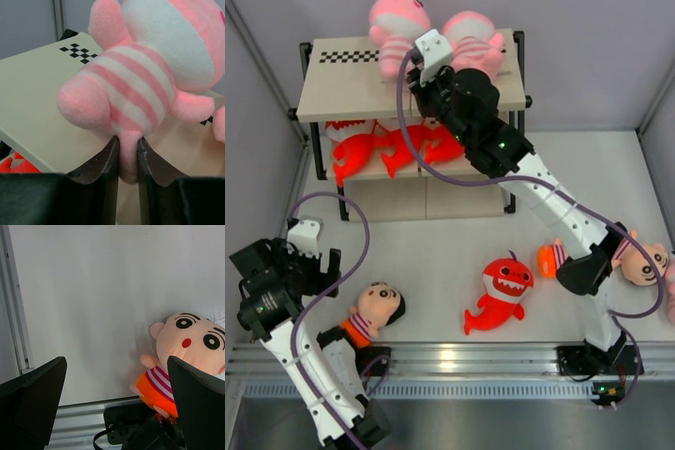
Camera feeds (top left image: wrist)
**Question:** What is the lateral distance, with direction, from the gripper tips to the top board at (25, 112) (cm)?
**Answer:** Should be 11.4 cm to the left.

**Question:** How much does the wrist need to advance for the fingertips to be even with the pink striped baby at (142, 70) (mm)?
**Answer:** Approx. 27 mm.

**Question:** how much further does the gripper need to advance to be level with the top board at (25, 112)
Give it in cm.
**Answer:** It's 5.0 cm.

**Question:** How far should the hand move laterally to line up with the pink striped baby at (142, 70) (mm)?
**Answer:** 10 mm to the right, more or less.

